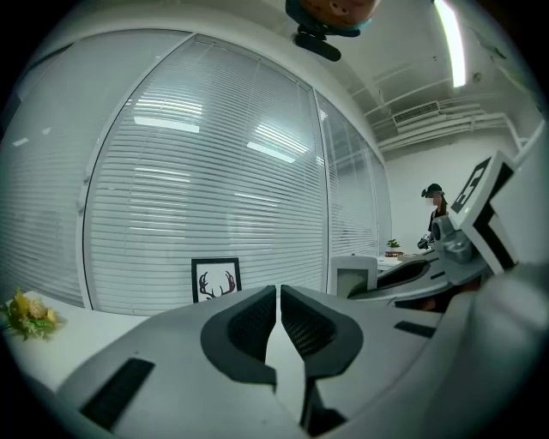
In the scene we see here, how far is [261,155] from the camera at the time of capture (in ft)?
1.80

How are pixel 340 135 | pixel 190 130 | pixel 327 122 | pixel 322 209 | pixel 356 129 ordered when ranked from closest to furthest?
1. pixel 190 130
2. pixel 322 209
3. pixel 327 122
4. pixel 340 135
5. pixel 356 129

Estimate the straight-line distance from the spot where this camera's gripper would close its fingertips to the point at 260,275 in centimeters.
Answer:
43.2

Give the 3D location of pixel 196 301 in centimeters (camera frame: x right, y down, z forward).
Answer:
(-22.8, 23.4, 30.5)

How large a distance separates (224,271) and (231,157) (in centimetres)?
42.8

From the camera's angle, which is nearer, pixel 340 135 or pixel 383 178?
pixel 340 135

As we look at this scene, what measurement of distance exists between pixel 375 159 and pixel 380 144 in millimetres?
717

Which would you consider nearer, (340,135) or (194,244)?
(194,244)

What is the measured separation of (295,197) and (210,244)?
437 millimetres

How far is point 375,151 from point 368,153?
49.5 cm

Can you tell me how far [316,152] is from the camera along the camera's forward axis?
76.9 centimetres

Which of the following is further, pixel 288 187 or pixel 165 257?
pixel 288 187

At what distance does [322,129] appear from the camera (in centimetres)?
84.4

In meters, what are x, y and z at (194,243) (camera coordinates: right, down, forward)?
(-0.268, 0.078, 0.387)

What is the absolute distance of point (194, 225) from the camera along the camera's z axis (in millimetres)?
392

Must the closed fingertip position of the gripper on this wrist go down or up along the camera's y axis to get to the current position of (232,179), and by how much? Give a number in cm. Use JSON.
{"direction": "up", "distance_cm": 21.2}

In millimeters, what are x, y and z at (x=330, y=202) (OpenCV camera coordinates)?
(354, -113, 783)

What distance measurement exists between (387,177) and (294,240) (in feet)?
8.73

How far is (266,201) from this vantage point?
1.793 ft

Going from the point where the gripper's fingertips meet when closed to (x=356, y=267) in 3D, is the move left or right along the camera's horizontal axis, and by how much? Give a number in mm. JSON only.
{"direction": "right", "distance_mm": 81}

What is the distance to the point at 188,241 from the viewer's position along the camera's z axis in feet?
1.24

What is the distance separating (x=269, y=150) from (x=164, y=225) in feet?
1.76

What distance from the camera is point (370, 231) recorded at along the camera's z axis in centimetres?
115.2

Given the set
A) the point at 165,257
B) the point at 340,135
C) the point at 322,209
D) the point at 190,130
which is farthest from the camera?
the point at 340,135

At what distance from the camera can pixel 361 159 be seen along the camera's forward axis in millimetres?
1233

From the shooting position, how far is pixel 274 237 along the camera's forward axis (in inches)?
21.72

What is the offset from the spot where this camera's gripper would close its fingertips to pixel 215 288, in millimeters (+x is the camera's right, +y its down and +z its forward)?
(-189, 156, 241)
